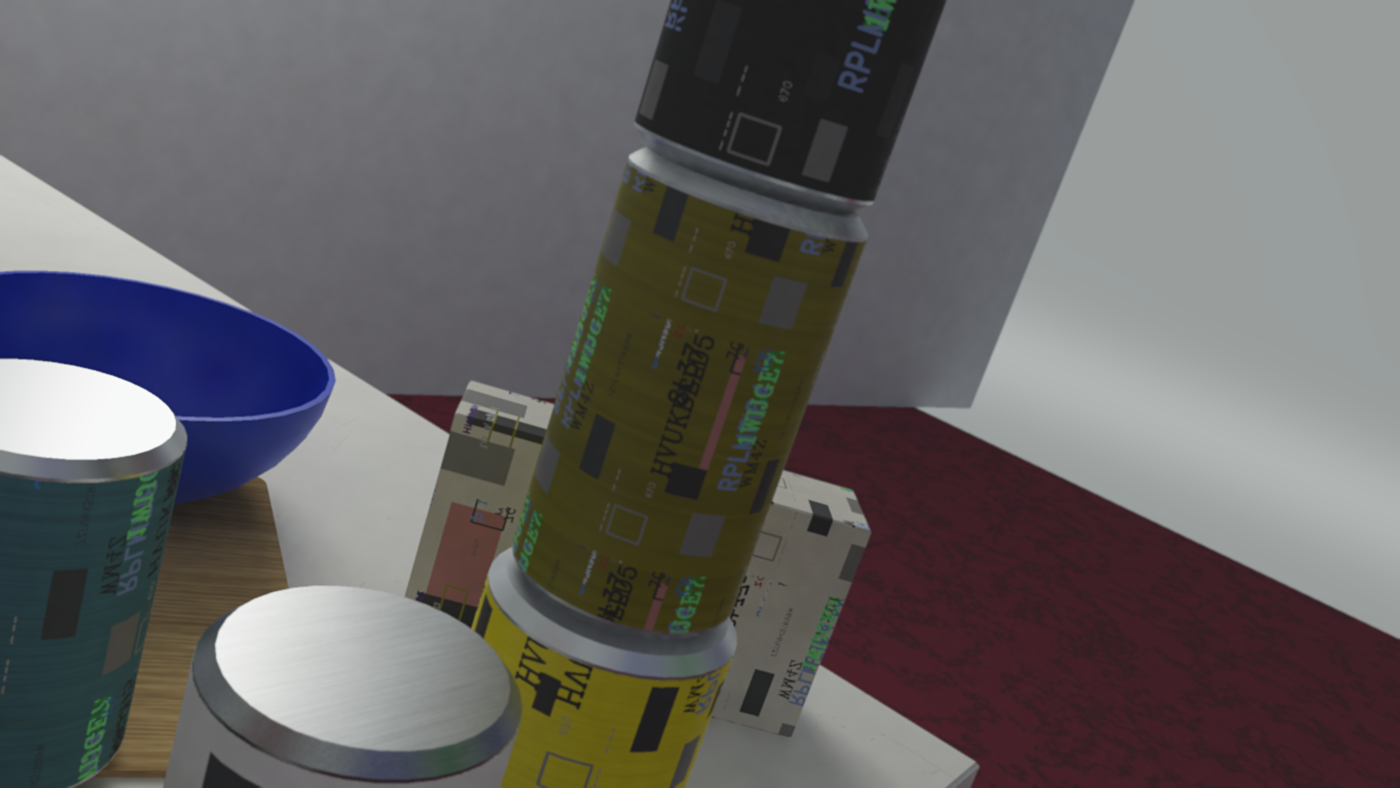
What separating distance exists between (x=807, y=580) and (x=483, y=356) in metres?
3.065

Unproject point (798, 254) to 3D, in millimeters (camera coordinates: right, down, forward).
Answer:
(24, -34, 301)

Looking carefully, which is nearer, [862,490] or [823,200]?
[823,200]

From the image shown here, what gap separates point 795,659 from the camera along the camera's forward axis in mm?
516

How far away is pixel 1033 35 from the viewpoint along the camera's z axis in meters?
4.540

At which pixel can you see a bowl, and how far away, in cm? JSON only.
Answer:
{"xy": [178, 365], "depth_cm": 61.6}

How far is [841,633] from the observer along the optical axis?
9.254 ft

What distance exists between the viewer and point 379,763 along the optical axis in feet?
0.830

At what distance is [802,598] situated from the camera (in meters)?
0.507

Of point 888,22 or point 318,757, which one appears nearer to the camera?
point 318,757

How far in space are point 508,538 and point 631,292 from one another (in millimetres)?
210

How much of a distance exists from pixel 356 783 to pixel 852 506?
0.302 m

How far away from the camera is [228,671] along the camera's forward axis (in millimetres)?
263

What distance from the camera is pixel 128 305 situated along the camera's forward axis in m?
0.609

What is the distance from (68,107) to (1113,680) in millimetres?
2688

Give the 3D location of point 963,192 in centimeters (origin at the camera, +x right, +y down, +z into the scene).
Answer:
(98.8, -75.5, 466.3)

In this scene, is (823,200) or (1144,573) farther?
(1144,573)

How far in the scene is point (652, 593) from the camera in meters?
0.325
